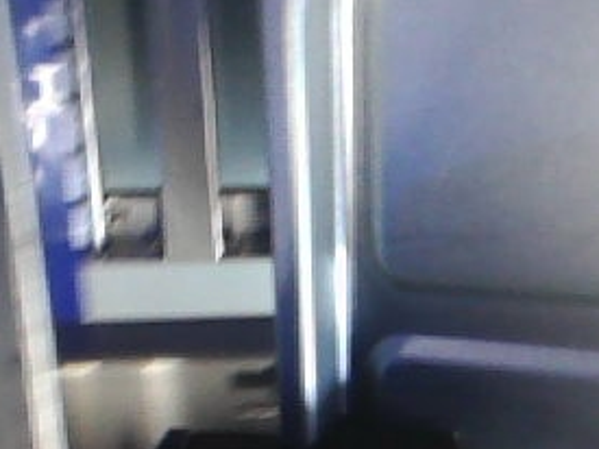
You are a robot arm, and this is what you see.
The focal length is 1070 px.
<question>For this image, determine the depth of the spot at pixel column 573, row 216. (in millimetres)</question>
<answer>110mm, roughly.</answer>
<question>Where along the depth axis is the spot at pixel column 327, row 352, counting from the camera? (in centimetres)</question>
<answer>Estimated at 11.4cm.</answer>
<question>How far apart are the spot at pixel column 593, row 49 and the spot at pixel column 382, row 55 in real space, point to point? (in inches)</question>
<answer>roughly 0.8in</answer>
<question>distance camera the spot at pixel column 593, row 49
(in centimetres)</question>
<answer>The spot at pixel column 593, row 49 sits about 10.4cm away.</answer>
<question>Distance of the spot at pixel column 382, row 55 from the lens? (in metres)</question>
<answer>The depth is 0.107m.</answer>
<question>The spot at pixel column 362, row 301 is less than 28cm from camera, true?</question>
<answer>Yes.</answer>
